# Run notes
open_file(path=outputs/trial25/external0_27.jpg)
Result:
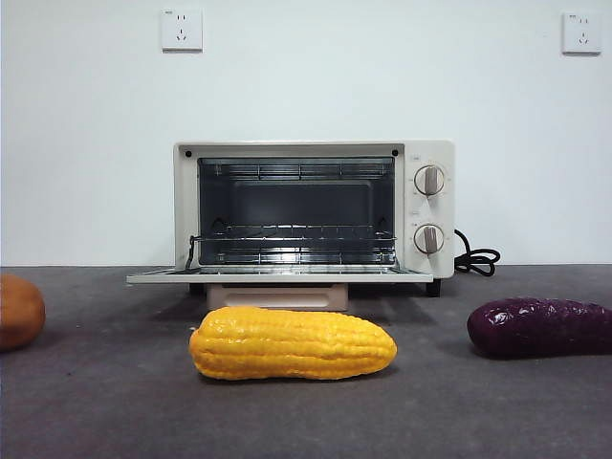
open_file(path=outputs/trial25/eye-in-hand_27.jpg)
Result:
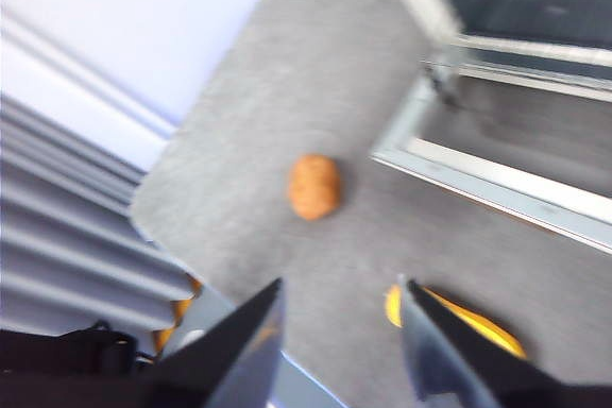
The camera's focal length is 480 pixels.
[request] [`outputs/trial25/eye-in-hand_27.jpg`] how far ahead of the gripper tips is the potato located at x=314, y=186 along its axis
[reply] 417 mm
